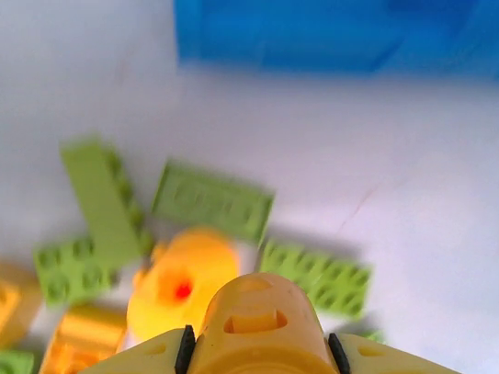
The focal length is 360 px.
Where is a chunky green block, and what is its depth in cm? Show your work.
Location: (194, 196)
Endpoints: (159, 186), (268, 218)
Span in pixels = √((268 - 159)² + (218 - 186)²) = 114 px
Real span ≈ 6.3 cm
Depth = focal length · real span / span in pixels = 360 · 6.3 / 114 = 19.9 cm
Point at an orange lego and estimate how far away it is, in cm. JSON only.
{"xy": [5, 298], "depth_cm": 15.6}
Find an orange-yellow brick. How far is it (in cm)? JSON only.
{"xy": [90, 334], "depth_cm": 17.8}
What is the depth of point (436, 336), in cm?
23.1
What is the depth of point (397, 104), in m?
0.24
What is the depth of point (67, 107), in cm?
20.3
